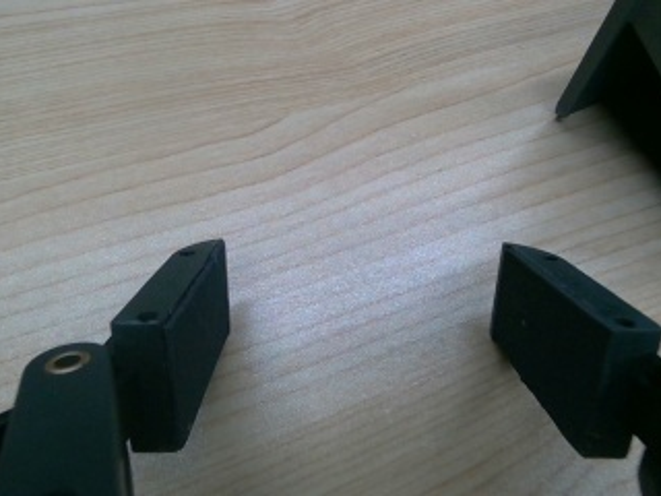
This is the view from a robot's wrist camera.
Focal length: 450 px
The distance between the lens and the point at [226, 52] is 15.7 centimeters.
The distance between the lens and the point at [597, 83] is 13.5 centimeters.
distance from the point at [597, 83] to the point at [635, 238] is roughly 4.8 centimeters
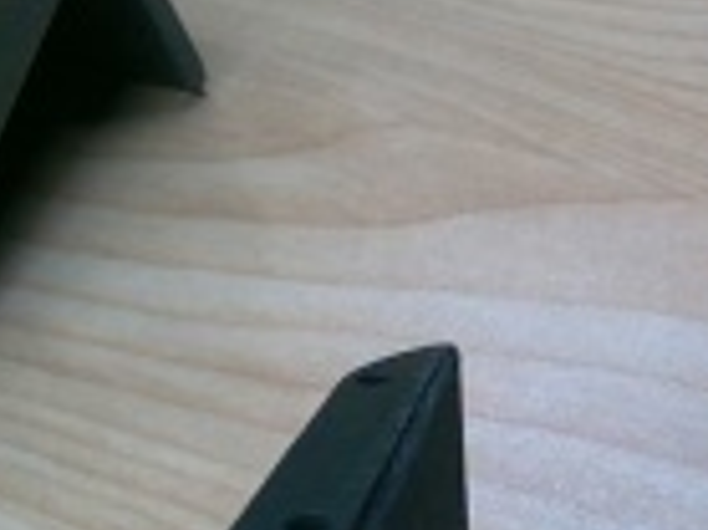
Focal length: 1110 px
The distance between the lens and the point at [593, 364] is 14.8 centimeters.
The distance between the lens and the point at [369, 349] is 16.3 centimeters.
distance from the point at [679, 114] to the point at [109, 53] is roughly 10.6 centimeters
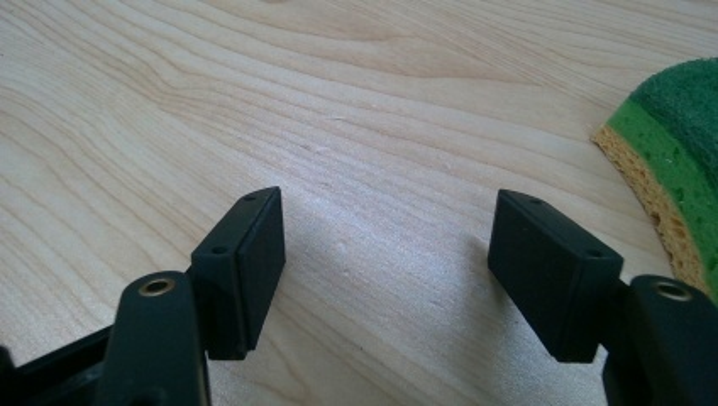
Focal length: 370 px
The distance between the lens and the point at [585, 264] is 6.4 centimeters.
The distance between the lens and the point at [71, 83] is 14.1 centimeters.
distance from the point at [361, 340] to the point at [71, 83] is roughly 14.6 centimeters
